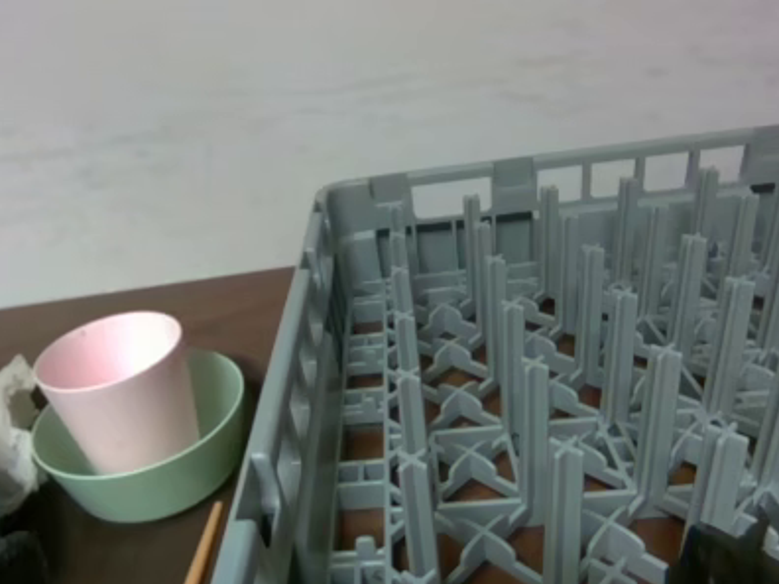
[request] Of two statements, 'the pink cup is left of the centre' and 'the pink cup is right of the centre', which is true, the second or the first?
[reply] The first
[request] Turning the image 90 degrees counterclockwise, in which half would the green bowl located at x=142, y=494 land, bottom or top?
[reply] Bottom
